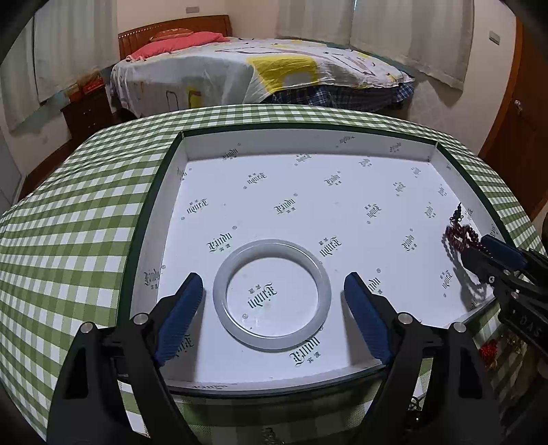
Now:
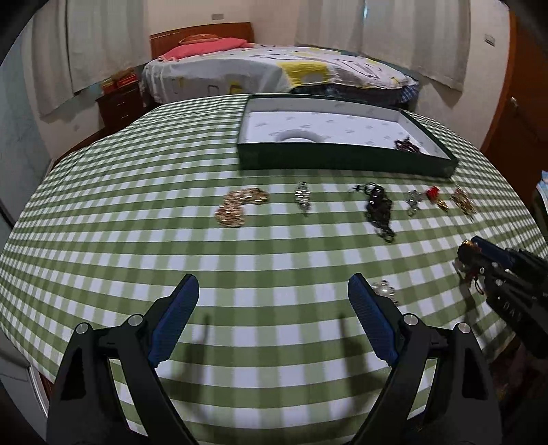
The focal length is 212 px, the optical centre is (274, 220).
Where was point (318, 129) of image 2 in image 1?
[312, 215]
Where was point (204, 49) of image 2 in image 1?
[175, 46]
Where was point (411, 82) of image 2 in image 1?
[407, 79]
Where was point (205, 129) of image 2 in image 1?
[108, 214]
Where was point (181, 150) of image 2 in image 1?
[72, 277]
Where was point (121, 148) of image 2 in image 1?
[28, 237]
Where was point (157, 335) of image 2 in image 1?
on the gripper
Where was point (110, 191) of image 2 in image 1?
[20, 340]
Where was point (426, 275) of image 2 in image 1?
out of view
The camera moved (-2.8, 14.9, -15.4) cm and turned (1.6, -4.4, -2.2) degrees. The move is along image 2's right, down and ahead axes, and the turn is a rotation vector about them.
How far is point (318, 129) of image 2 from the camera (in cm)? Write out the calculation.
Same point in image 1: (312, 215)
Lens distortion: too large to triangulate
Depth by eye ≈ 31.5 cm
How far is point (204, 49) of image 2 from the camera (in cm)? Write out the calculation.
Same point in image 1: (175, 46)
Lens distortion: too large to triangulate
Depth by eye ≈ 143.0 cm
